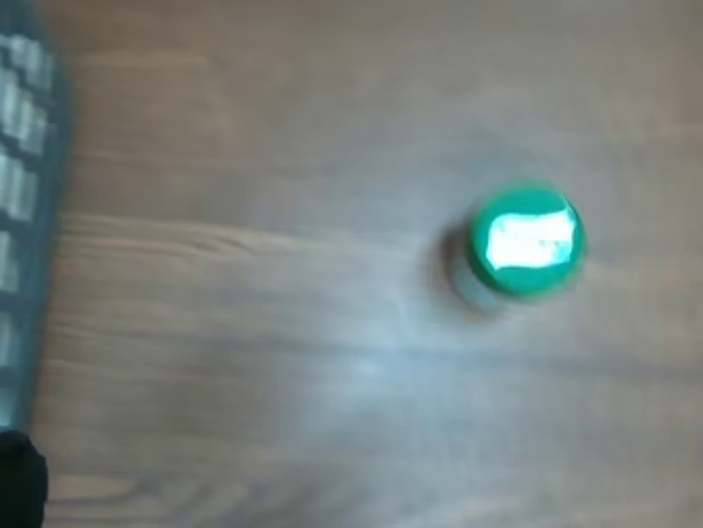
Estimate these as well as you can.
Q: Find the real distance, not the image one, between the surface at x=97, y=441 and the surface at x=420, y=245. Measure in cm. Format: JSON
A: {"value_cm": 23.8}
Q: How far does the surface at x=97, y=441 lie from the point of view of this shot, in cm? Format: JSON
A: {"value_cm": 43.1}
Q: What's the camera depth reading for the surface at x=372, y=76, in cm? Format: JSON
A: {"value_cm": 48.1}
